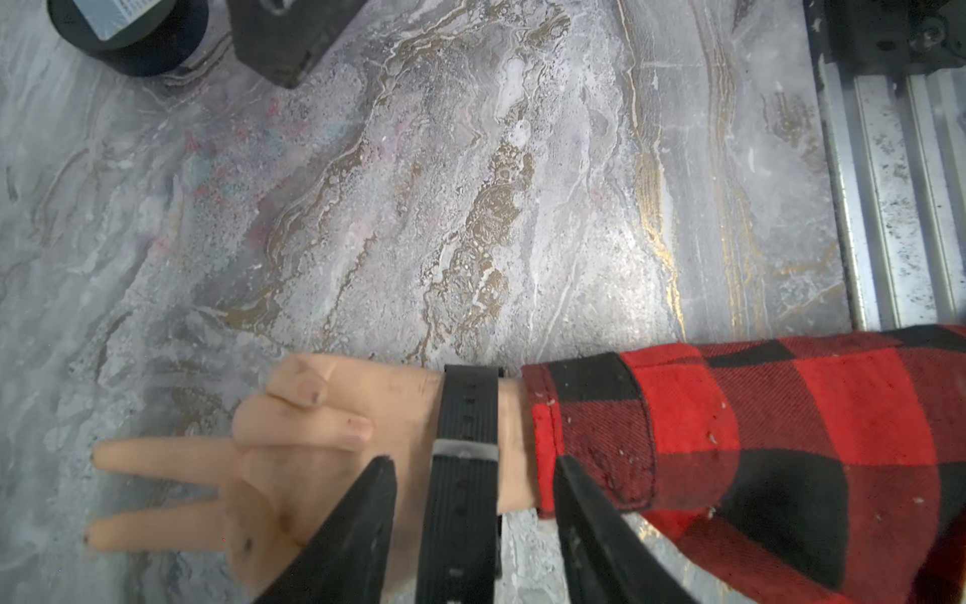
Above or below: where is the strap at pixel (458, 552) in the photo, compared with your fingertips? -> below
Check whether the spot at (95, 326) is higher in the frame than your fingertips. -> yes
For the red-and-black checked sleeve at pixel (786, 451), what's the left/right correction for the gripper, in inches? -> right by 4.3 in
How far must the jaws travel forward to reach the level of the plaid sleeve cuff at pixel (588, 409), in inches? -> 1.0 in
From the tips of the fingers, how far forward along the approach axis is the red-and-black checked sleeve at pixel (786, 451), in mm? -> 19 mm
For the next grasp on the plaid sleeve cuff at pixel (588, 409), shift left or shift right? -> right
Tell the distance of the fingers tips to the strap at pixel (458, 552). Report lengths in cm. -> 2.0 cm
